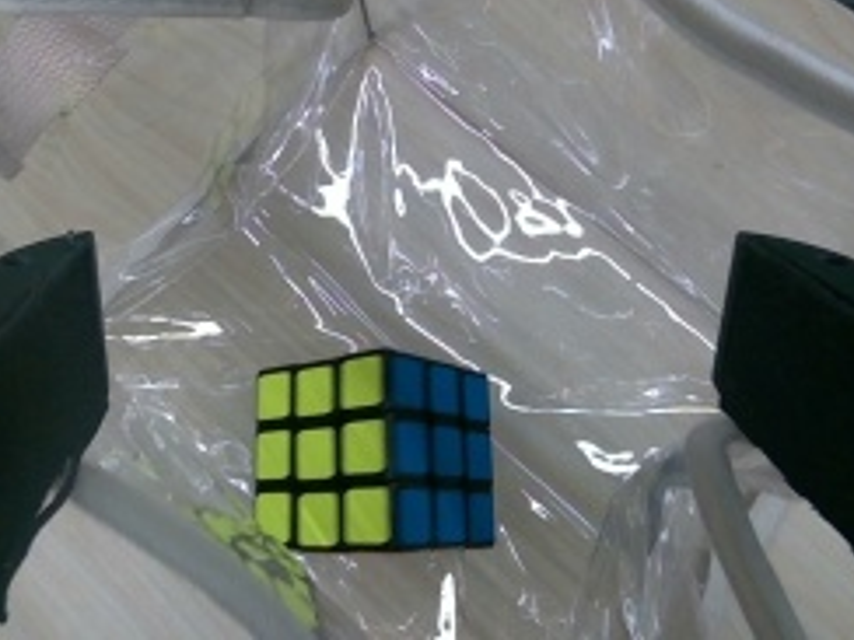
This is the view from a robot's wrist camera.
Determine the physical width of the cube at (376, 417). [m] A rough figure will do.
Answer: roughly 0.08 meters
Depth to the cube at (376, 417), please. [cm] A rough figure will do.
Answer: I'd estimate 24 centimeters.
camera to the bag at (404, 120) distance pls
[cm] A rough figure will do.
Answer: Around 33 centimeters.
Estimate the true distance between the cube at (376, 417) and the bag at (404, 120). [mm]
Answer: About 143 millimeters apart.
